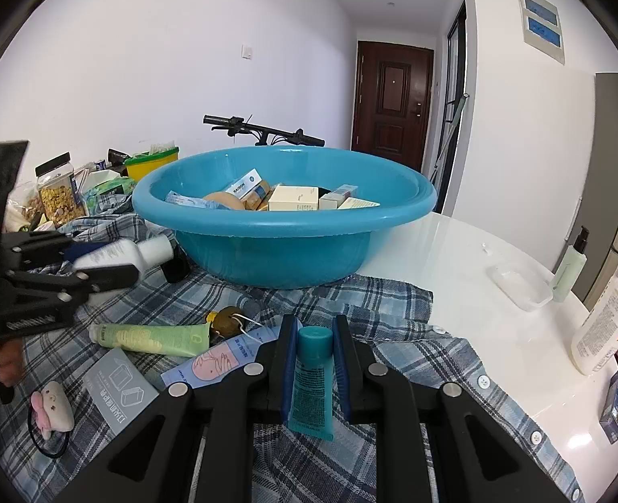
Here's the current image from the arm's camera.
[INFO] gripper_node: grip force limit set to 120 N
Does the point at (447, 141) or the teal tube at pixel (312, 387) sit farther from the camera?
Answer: point at (447, 141)
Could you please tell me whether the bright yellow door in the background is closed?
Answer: The door in the background does look closed, but it is dark brown rather than yellow.
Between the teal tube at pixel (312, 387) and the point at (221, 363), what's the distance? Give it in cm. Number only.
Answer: 7.7
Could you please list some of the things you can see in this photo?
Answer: I can see a large basin with boxes in it, a plaid cloth, tubes, a jar, a pump bottle, handlebars, a door and black gripper fingers.
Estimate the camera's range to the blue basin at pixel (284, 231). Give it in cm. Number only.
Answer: 13.5
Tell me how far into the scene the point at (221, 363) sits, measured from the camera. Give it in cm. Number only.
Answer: 14.9
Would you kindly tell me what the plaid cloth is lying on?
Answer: The plaid cloth is lying on a glossy white table.
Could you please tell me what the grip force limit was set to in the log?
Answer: The grip force limit was set to 120 N.
